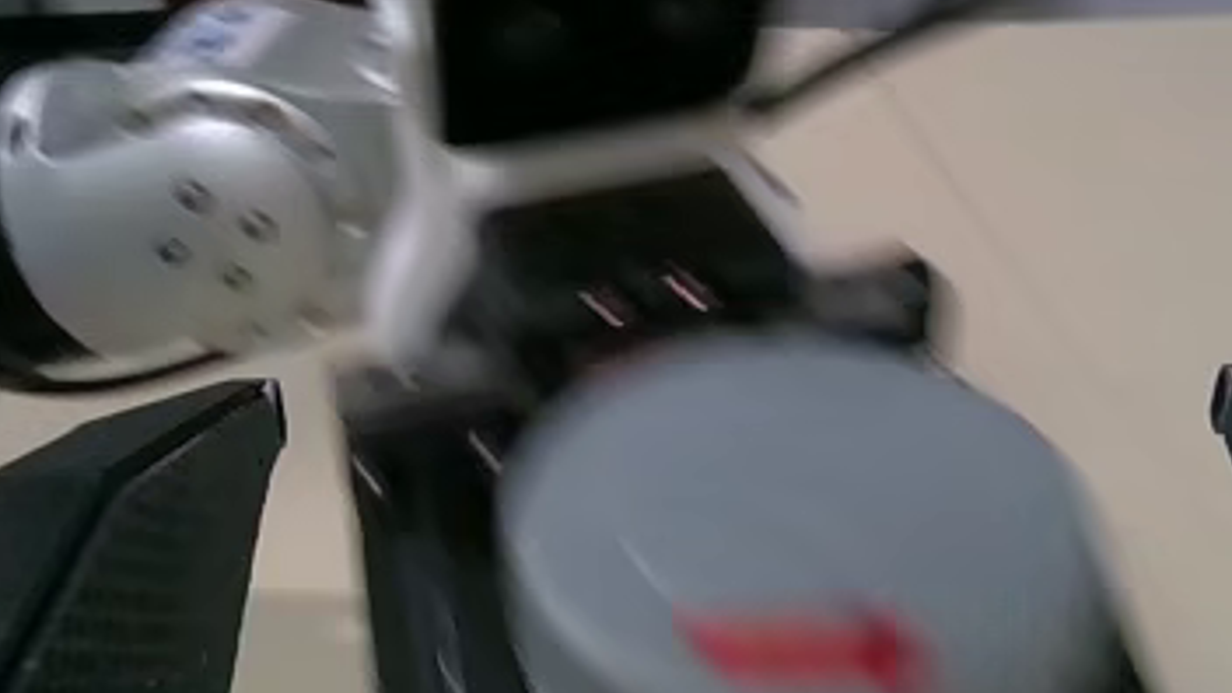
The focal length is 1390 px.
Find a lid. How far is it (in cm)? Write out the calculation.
Position in the image: (792, 544)
Endpoints: (509, 547), (1090, 547)
Apparent span = 1090 − 509 = 581 px
Actual span ≈ 4.2 cm
Distance from the camera = focal length × actual span ÷ apparent span = 1390 × 4.2 ÷ 581 = 10.0 cm
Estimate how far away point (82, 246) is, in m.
0.259
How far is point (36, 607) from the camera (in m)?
0.067
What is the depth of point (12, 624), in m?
0.065
